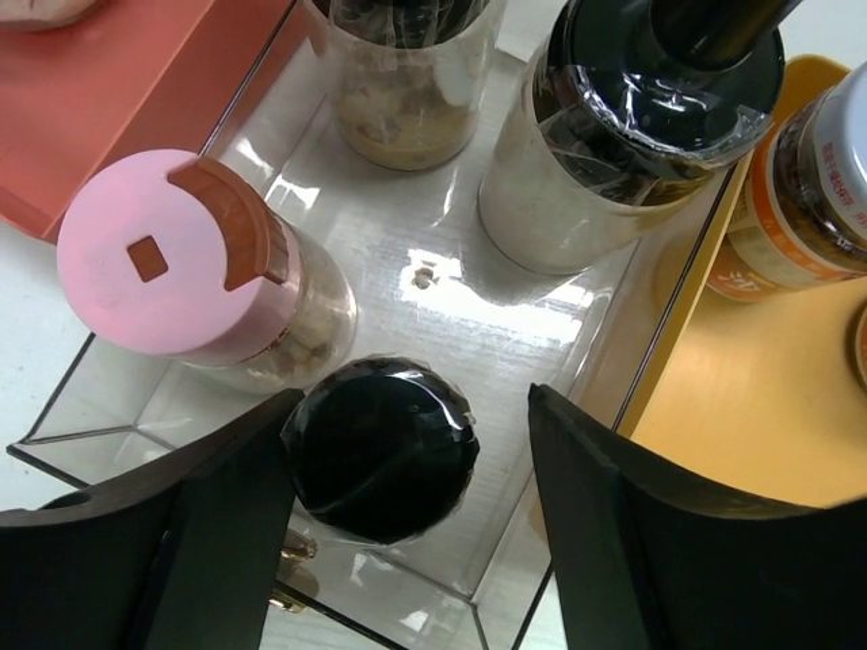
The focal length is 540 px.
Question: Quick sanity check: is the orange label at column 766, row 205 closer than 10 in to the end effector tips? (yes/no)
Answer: yes

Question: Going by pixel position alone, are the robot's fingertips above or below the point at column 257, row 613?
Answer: above

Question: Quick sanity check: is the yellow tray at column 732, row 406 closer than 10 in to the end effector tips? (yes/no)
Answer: yes

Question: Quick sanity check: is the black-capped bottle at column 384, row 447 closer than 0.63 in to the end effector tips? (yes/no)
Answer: no

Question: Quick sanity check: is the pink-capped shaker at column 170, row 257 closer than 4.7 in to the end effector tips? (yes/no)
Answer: yes

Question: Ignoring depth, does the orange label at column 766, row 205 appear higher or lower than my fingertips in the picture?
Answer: higher

